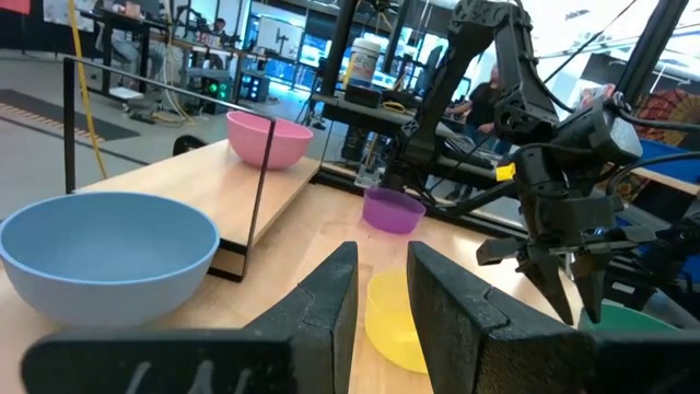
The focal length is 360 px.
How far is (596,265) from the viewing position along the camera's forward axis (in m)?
0.371

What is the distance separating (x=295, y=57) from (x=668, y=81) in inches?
157.73

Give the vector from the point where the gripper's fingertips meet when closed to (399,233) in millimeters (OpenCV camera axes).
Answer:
(73, 39, 516)

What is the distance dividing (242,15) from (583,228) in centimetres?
494.1

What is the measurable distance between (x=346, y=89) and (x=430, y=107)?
513mm

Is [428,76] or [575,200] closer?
[575,200]

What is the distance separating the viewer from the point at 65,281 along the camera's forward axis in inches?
8.52

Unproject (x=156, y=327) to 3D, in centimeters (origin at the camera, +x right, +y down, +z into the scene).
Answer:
(-15.9, 10.3, 28.5)

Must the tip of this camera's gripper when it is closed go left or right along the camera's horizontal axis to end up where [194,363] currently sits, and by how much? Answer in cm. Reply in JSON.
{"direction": "left", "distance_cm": 2.6}

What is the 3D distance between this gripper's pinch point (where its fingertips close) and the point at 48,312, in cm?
24.9

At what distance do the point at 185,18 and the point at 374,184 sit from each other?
4416 mm

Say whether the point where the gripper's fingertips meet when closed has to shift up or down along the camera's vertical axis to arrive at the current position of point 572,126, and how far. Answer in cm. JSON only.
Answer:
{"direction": "up", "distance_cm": 9.7}

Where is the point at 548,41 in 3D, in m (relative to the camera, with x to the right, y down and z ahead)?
(2.335, -1.904, 4.180)

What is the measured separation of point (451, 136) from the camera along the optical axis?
1079 millimetres

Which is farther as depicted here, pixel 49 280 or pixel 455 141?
pixel 455 141

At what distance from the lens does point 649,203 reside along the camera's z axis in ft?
7.980

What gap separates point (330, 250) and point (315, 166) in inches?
10.55

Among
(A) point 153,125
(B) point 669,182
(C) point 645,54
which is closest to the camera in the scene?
(C) point 645,54

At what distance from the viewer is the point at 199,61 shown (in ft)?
13.779

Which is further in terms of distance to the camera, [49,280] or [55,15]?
[55,15]

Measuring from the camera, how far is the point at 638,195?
250.3cm

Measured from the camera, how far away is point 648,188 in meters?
2.453

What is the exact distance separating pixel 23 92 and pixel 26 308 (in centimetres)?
447.7

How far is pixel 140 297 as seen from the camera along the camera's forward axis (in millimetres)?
241

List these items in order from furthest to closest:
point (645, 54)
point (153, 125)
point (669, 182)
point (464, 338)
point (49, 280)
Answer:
1. point (153, 125)
2. point (669, 182)
3. point (645, 54)
4. point (49, 280)
5. point (464, 338)

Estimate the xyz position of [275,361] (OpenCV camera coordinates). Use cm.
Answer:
(-0.8, 1.6, 3.5)

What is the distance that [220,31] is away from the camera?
168.42 inches
